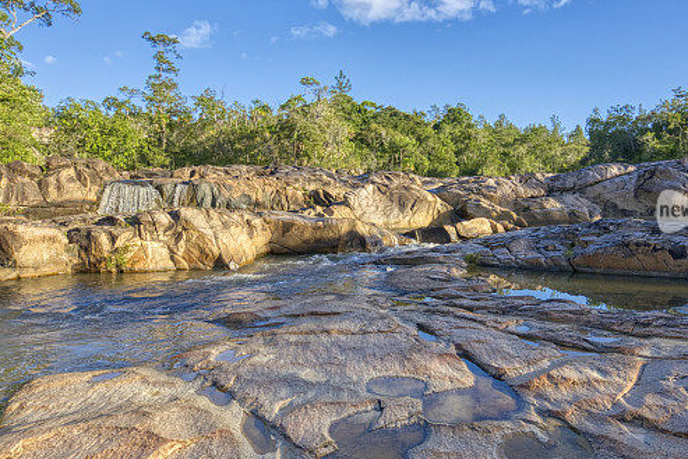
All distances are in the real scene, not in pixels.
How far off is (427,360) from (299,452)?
1876 millimetres

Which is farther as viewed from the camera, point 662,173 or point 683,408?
point 662,173

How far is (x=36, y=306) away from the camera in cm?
903

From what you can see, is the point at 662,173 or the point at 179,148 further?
the point at 179,148

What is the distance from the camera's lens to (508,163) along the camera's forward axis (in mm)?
44689

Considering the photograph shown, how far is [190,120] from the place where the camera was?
42.4m

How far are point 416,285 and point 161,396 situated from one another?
6.09 meters

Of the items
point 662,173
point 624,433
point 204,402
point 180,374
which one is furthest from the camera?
point 662,173

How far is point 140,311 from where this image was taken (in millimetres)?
8371

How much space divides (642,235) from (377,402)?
992cm

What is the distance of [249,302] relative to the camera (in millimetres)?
8356

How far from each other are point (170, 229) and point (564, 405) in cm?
1291

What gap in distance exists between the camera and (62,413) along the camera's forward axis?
12.1ft

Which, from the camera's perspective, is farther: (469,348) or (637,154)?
(637,154)

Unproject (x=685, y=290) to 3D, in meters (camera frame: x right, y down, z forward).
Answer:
(7.06, 1.27, 8.03)

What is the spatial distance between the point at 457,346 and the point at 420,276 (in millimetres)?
4824

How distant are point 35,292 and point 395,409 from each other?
9756 mm

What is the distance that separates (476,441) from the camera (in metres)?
2.88

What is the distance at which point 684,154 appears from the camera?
38.3 metres

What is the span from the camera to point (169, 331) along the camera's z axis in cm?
659

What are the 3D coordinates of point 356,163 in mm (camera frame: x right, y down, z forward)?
(1539, -6325, 41324)

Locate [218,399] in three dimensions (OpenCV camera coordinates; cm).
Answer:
(-99, 140, 386)

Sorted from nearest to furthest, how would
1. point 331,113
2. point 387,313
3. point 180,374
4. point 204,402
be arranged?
point 204,402 < point 180,374 < point 387,313 < point 331,113
